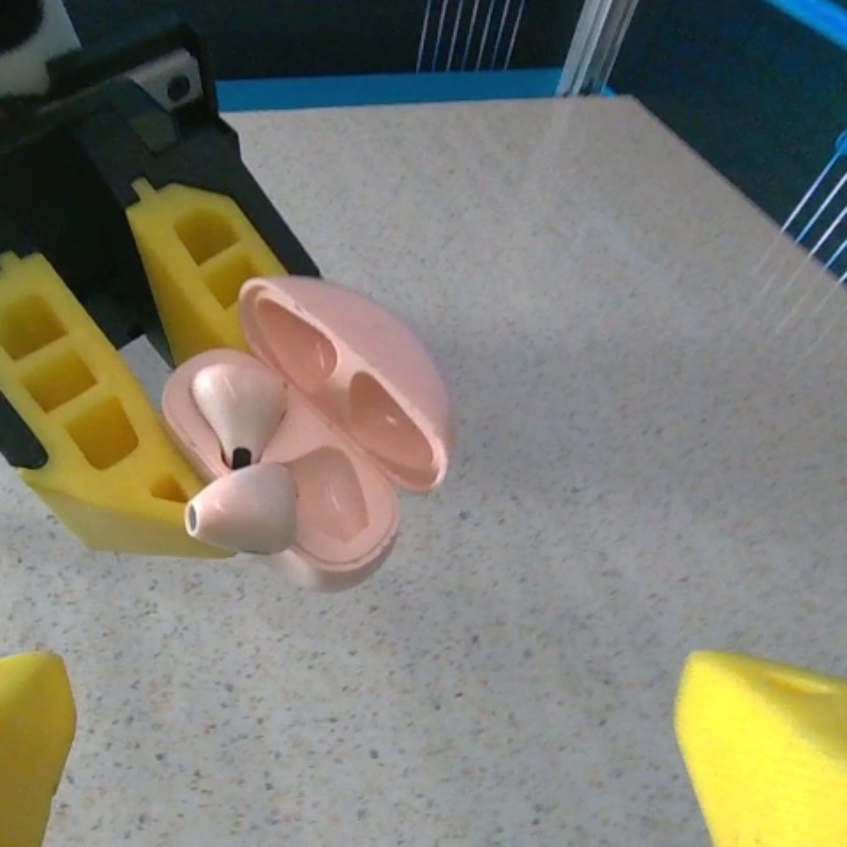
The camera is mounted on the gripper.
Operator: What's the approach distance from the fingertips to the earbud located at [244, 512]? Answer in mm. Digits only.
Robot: 16
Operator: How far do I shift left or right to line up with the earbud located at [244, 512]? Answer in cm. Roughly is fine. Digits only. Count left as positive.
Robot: 2
